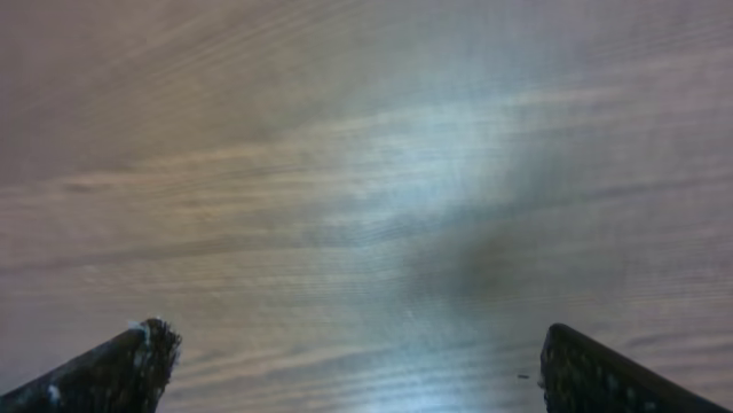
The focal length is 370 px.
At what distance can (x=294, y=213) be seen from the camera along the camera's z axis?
11.19 inches

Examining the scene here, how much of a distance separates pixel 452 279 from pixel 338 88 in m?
0.16

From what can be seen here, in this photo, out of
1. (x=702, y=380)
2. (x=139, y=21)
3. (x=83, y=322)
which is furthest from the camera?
(x=83, y=322)

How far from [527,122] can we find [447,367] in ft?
0.58

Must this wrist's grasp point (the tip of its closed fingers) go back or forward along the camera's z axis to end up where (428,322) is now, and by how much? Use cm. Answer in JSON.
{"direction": "forward", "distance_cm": 16.8}

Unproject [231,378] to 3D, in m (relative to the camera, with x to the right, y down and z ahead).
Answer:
(-0.108, 0.142, 0.303)

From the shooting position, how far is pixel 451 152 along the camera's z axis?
0.25 metres

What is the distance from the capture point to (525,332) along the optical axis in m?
0.25

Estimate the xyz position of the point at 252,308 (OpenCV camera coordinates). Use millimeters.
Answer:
(-88, 82, 296)

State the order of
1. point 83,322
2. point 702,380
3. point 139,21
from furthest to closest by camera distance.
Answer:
point 83,322
point 139,21
point 702,380

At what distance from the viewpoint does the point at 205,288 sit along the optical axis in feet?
1.00

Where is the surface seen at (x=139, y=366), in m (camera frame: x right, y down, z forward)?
(-0.047, 0.034, 0.078)

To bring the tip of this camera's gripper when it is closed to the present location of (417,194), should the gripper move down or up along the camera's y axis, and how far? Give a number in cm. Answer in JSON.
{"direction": "up", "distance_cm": 4.2}

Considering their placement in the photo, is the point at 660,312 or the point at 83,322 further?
the point at 83,322

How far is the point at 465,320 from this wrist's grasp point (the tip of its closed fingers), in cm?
18.2

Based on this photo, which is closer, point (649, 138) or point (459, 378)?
point (649, 138)

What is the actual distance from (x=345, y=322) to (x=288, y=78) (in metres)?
0.19

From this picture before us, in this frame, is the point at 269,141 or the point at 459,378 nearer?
the point at 459,378

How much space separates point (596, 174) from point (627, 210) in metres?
0.03

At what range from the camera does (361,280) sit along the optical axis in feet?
0.90

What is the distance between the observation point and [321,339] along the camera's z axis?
283 millimetres

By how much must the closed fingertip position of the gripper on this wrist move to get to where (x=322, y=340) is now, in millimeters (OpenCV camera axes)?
(-31, 68, 188)

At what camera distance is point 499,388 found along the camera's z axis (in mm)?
252

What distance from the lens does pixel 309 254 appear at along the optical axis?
282 millimetres

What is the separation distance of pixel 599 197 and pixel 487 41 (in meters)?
0.12

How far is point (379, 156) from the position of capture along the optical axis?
0.27 metres

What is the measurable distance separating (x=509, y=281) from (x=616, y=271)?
6.5 centimetres
